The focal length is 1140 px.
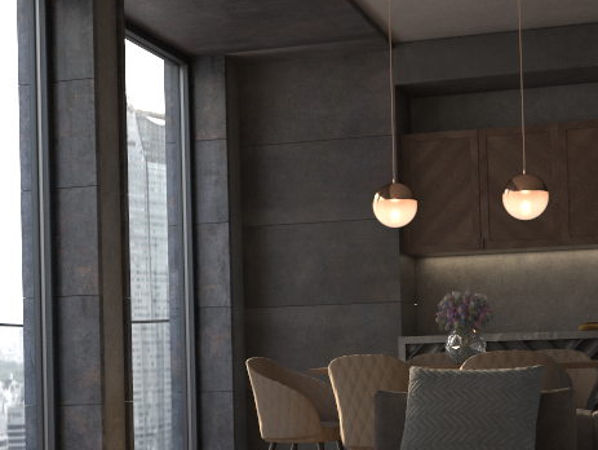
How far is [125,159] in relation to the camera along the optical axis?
6.75 meters

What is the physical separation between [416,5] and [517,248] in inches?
72.9

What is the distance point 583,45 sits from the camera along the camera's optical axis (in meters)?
7.84

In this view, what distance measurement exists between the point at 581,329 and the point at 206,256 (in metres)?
2.69

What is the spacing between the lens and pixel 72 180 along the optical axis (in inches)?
254

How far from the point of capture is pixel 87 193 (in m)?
6.40

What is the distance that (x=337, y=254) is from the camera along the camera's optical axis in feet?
27.1

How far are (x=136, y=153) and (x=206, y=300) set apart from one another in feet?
4.10

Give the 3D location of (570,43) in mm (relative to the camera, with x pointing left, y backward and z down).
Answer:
(-1863, -7876, -1241)

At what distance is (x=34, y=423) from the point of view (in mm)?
6154

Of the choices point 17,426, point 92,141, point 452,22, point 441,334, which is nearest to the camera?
point 17,426

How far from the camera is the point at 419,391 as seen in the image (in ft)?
14.0

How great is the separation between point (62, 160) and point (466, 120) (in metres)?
3.32

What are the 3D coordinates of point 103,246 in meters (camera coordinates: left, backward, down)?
(1.09, -6.48, 0.12)

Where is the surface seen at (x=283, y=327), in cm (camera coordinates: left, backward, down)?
(11, -833, 75)

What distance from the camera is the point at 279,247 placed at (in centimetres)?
840

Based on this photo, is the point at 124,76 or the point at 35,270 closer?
the point at 35,270

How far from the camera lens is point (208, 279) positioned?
8199mm

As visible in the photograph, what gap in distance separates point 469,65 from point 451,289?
1.64 m

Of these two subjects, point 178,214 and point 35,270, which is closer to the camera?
point 35,270

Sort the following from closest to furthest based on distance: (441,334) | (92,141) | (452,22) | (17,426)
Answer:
(17,426) → (92,141) → (452,22) → (441,334)

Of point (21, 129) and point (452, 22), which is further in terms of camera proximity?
point (452, 22)

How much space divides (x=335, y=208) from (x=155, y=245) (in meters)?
1.37
